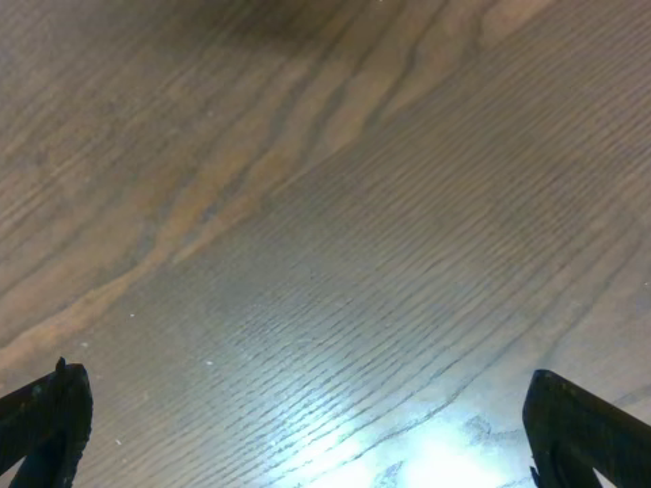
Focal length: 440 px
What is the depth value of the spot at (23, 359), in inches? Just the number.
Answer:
10.8
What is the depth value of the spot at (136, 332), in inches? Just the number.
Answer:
10.7
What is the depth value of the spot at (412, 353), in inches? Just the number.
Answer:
10.7
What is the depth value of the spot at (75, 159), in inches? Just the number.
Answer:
10.2
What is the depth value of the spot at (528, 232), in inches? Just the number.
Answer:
10.3
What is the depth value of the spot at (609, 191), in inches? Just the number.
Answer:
10.2
